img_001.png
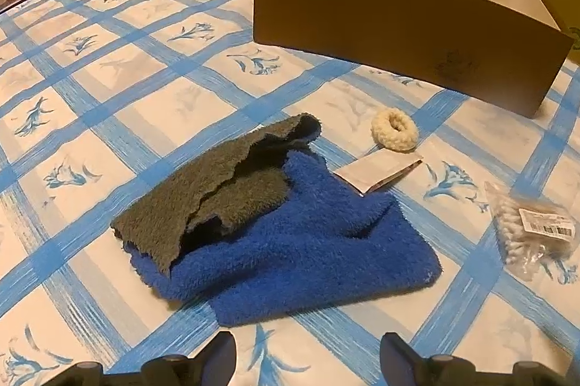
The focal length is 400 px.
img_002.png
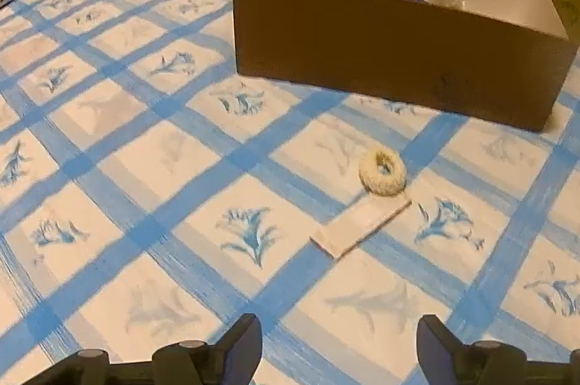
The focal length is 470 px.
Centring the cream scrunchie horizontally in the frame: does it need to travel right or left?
left
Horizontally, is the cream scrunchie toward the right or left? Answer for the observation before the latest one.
right
